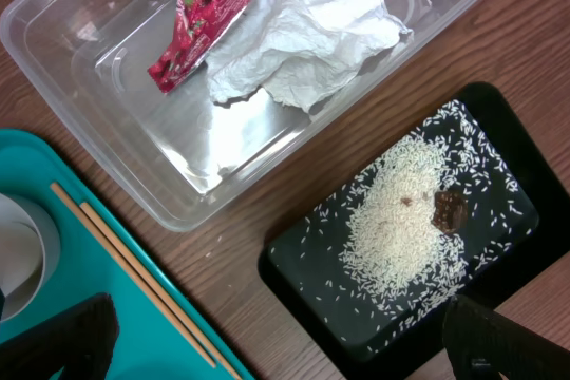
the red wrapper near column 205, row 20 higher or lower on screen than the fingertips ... higher
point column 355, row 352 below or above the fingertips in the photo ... below
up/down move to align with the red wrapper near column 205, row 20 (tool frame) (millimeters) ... 80 up
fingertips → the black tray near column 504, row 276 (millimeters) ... 351
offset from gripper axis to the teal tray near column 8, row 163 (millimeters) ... 255 left / 40 down
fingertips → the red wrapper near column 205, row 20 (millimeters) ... 263
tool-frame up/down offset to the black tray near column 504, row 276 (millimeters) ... 157 down
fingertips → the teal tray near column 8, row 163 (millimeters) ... 344
